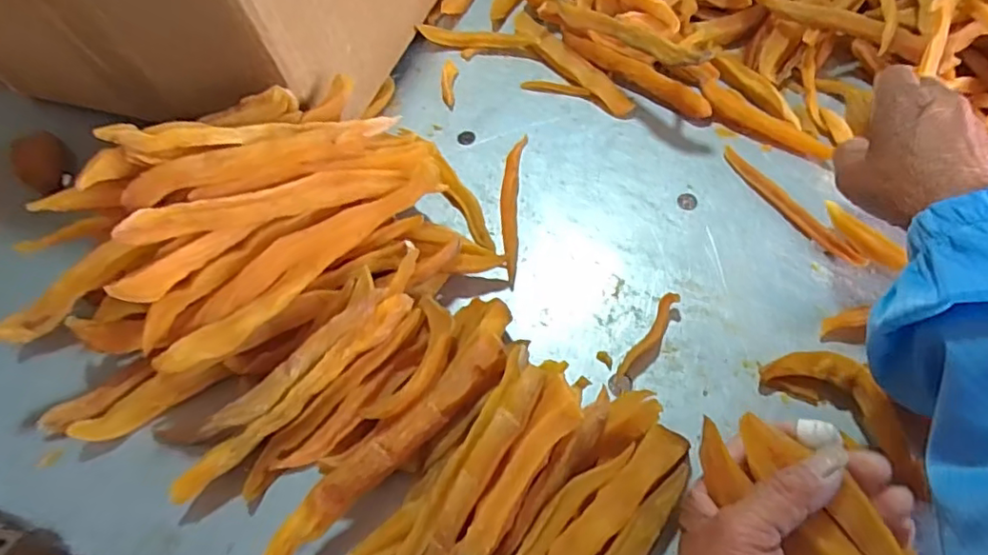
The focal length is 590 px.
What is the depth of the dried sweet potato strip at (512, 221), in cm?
45.2
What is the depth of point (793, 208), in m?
0.445
